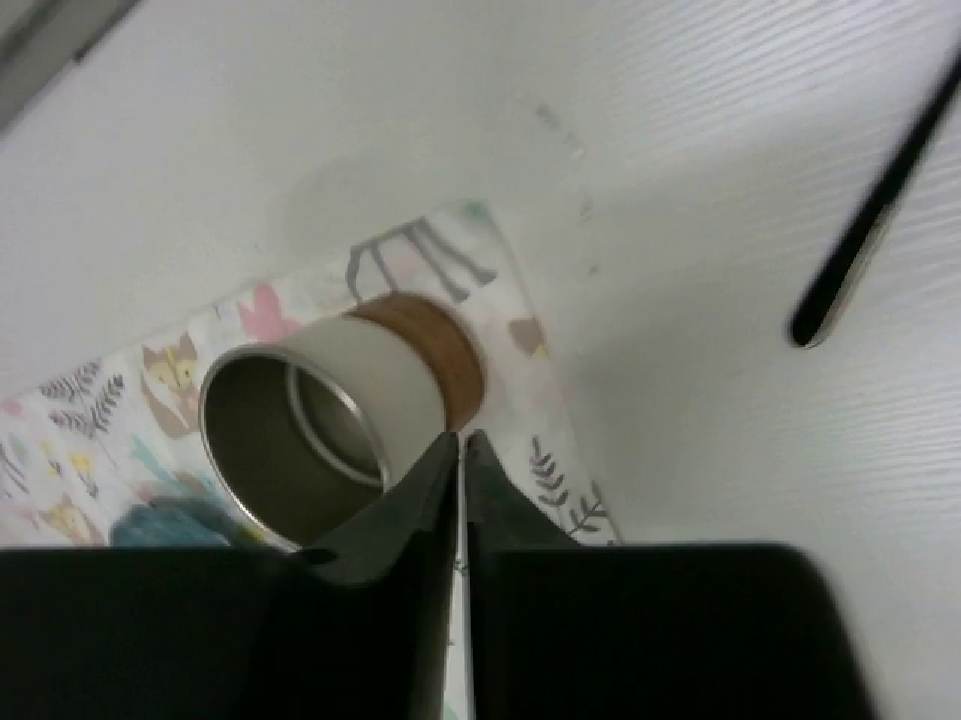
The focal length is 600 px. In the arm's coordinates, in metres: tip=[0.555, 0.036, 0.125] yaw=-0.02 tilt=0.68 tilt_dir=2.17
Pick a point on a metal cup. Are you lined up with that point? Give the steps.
Metal cup: pixel (323, 435)
Going straight down, the gripper lands at: (569, 345)
Gap right in the picture ≈ -0.080 m
Gap up in the picture ≈ -0.033 m
Picture right, in the arm's axes = (cos(yaw), sin(yaw)) = (cos(-0.02), sin(-0.02)) = (1.000, -0.020)
Picture up, in the arm's axes = (-sin(yaw), cos(yaw)) = (0.020, 1.000)
Move = gap right × picture right + gap up × picture up = -0.080 × (1.000, -0.020) + (-0.033) × (0.020, 1.000) = (-0.081, -0.031) m
Goal = tip + move = (0.555, 0.036) + (-0.081, -0.031) = (0.474, 0.005) m
Distance to move = √((-0.081)² + (-0.031)²) = 0.087 m
Lined up (within 0.02 m)? 0.087 ≥ 0.02, so no
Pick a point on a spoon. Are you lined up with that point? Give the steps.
Spoon: pixel (880, 210)
Going straight down, the gripper lands at: (569, 345)
Gap right in the picture ≈ 0.092 m
Gap up in the picture ≈ 0.053 m
Picture right, in the arm's axes = (cos(yaw), sin(yaw)) = (cos(-0.02), sin(-0.02)) = (1.000, -0.020)
Picture up, in the arm's axes = (-sin(yaw), cos(yaw)) = (0.020, 1.000)
Move = gap right × picture right + gap up × picture up = 0.092 × (1.000, -0.020) + 0.053 × (0.020, 1.000) = (0.093, 0.051) m
Goal = tip + move = (0.555, 0.036) + (0.093, 0.051) = (0.648, 0.087) m
Distance to move = √(0.093² + 0.051²) = 0.106 m
Lined up (within 0.02 m)? 0.106 ≥ 0.02, so no
